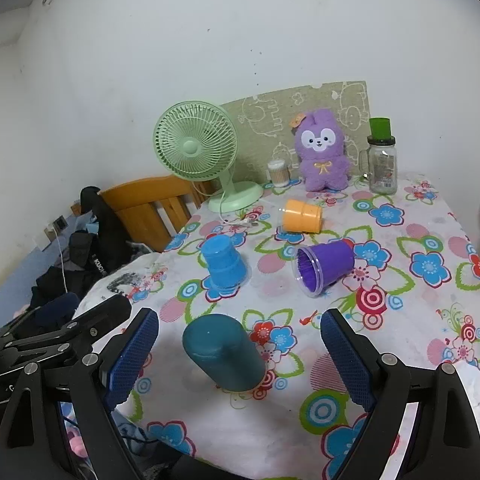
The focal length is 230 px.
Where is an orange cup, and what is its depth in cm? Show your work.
Pixel: (300, 216)
Endpoints: (300, 232), (301, 201)
Apparent size = √((301 - 300)² + (232 - 201)²) = 31 px
True size ≈ 6.1 cm
Depth = focal length × true size / apparent size = 230 × 6.1 / 31 = 45.3 cm
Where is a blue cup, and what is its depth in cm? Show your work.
Pixel: (226, 267)
Endpoints: (209, 238), (235, 287)
Apparent size = √((235 - 209)² + (287 - 238)²) = 55 px
True size ≈ 9.3 cm
Depth = focal length × true size / apparent size = 230 × 9.3 / 55 = 38.9 cm
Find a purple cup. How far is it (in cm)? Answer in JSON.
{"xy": [318, 265], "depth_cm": 29.2}
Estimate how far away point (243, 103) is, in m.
0.584
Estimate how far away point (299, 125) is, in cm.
54.3
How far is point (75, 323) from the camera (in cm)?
10.4
